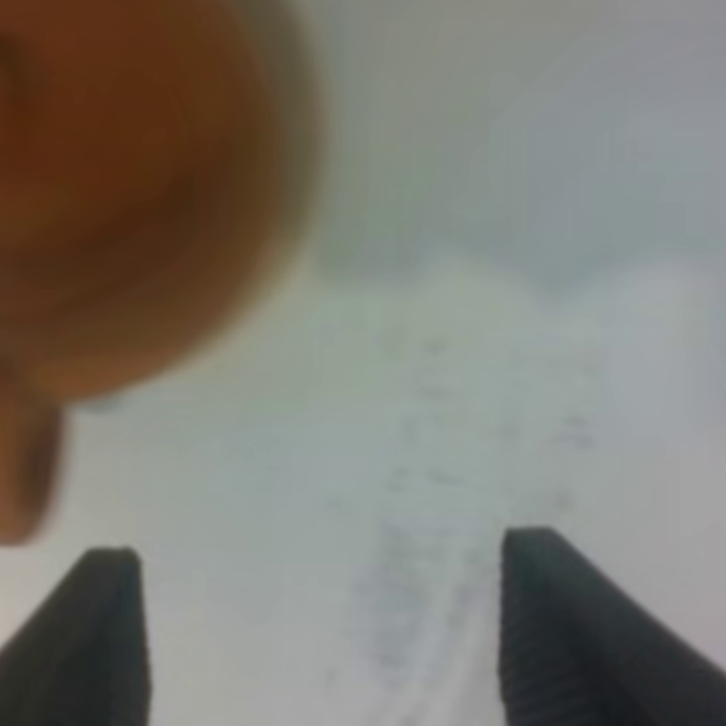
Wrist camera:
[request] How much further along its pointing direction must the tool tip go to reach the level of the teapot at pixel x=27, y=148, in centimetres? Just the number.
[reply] 10.0
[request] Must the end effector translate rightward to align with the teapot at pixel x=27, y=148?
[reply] no
